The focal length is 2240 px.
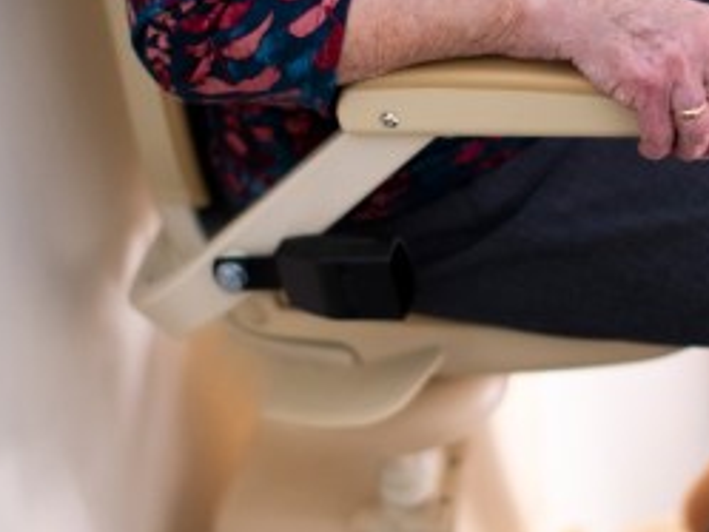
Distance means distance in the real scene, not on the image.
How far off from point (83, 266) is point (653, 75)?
586mm

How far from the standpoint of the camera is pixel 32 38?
5.13ft

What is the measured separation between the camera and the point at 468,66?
128cm

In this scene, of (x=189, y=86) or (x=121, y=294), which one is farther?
(x=121, y=294)

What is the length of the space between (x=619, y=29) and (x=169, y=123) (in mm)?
405

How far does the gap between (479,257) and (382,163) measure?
5.2 inches

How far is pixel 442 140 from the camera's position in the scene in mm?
1433

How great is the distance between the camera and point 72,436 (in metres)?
1.64

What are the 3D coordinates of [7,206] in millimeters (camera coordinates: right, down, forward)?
(-236, -40, 1529)

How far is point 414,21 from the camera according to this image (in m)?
1.29

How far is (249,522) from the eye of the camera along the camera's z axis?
6.01 feet

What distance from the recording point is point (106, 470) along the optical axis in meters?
1.70

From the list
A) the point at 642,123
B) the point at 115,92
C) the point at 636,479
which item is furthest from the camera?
the point at 636,479

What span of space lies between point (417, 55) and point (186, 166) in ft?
1.00

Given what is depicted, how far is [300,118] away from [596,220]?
201mm

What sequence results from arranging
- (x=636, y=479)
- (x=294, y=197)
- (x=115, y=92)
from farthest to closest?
(x=636, y=479) → (x=115, y=92) → (x=294, y=197)

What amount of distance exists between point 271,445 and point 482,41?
0.68 meters

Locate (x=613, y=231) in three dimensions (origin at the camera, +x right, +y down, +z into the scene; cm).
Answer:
(16, -2, 143)

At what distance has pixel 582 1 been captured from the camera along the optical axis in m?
1.25

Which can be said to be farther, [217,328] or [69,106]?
[217,328]

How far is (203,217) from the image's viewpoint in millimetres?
1594

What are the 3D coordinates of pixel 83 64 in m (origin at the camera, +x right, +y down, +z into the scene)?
(-0.20, -0.15, 1.64)

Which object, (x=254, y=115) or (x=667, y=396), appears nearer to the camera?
(x=254, y=115)
